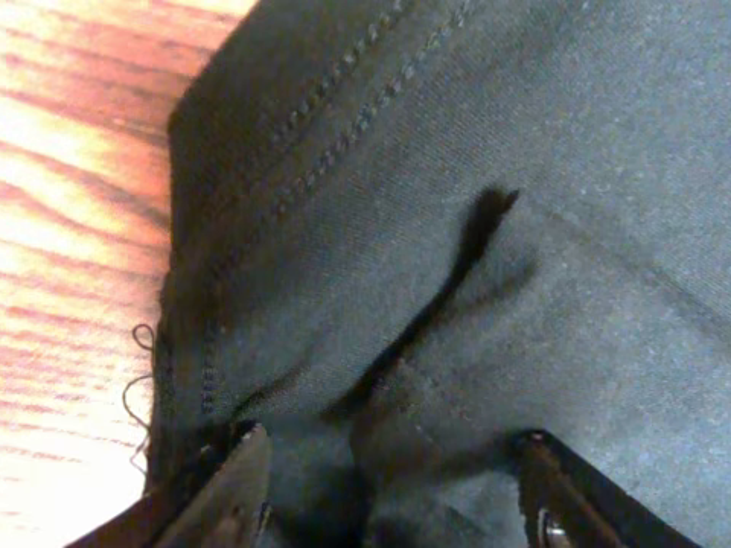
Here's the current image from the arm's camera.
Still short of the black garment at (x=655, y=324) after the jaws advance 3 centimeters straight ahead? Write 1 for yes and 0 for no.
0
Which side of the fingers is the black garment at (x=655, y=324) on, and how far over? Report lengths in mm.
Maybe 53 millimeters to the right.
